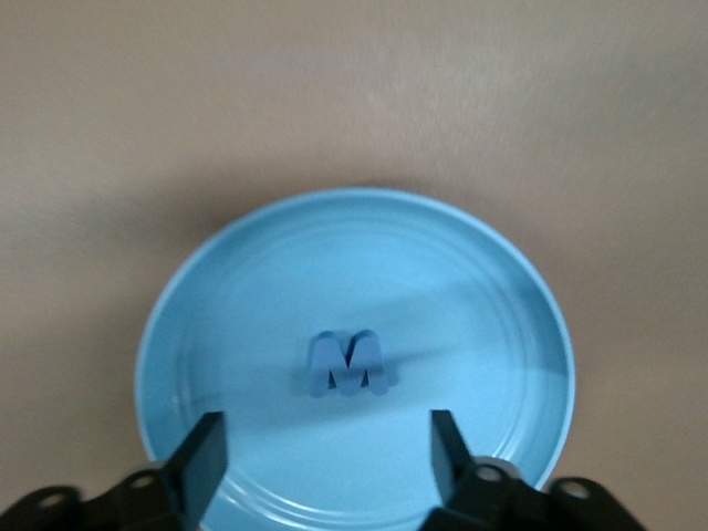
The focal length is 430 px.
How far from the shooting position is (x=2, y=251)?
19.9cm

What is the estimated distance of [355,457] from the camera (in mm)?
219

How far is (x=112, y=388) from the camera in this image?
0.216 m

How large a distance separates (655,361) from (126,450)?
0.280 meters

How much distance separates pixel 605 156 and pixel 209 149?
0.588ft

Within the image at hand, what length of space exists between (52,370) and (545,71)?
274mm

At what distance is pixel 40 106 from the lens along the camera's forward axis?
185 mm

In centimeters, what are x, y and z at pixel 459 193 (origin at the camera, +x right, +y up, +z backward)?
(4.7, 3.4, -19.7)

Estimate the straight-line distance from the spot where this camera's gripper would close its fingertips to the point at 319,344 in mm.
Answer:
45

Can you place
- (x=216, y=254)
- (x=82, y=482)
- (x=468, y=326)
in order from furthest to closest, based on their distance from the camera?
1. (x=82, y=482)
2. (x=468, y=326)
3. (x=216, y=254)

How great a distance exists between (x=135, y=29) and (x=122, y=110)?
0.034 m

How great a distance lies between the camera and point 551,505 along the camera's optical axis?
0.099 m

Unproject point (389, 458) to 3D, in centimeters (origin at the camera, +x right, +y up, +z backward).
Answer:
(1.7, -9.9, -22.0)

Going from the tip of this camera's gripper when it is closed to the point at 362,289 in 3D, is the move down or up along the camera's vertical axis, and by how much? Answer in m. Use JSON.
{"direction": "up", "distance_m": 0.050}

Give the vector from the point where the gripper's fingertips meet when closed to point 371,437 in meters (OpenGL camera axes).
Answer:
(0.018, -0.027, -0.053)

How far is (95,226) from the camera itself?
19.7cm

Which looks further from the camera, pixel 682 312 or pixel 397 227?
pixel 682 312

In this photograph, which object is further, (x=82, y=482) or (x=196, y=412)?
(x=82, y=482)

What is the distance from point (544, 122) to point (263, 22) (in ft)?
0.424

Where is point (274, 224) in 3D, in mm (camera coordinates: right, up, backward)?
(-35, 18, -182)

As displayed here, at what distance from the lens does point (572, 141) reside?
192mm

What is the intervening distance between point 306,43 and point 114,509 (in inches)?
6.96

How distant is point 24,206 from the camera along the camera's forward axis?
0.638ft

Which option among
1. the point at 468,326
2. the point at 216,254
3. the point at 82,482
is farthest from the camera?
the point at 82,482

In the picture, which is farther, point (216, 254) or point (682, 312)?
point (682, 312)

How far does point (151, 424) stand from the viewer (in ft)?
0.637

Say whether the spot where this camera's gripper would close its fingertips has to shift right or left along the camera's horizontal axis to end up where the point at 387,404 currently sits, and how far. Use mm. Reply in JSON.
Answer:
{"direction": "right", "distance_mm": 26}
